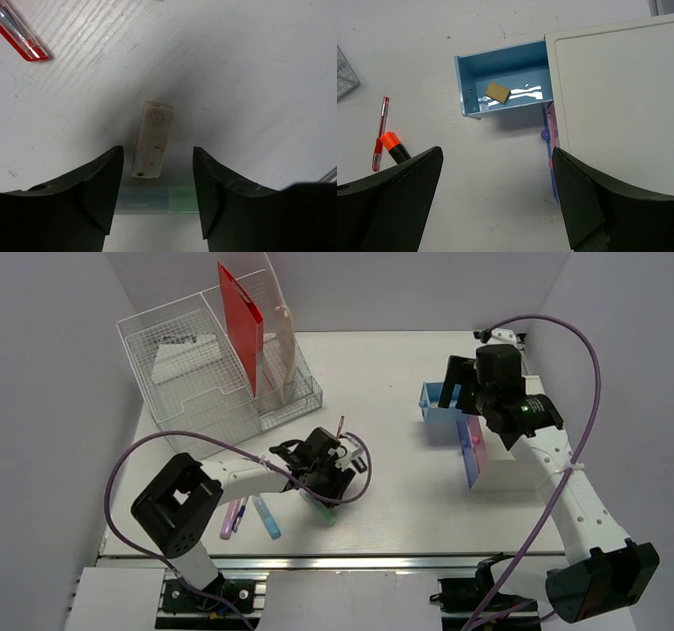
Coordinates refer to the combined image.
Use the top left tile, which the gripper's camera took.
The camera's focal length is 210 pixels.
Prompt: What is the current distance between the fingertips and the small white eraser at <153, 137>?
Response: 1.4 centimeters

